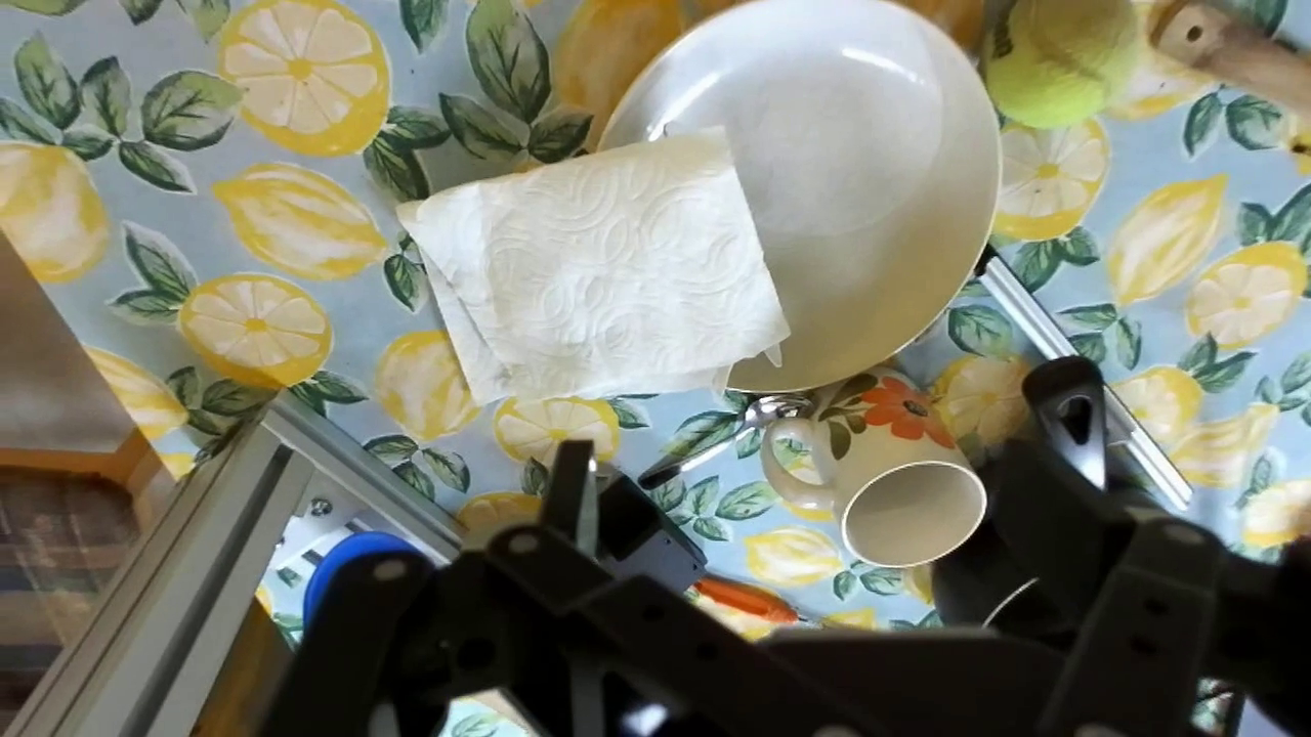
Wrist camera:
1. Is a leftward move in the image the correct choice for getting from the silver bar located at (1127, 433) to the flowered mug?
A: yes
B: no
A
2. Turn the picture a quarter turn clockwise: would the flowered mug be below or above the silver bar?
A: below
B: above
B
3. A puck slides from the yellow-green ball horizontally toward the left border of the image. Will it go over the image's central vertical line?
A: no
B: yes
B
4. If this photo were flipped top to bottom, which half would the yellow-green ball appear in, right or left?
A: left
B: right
B
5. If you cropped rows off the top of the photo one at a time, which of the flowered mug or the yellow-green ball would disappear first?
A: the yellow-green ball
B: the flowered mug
A
